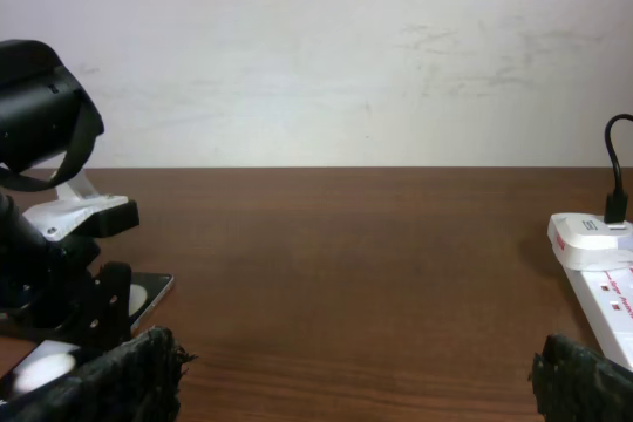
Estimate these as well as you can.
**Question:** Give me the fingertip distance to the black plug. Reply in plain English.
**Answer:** My estimate: 329 millimetres.

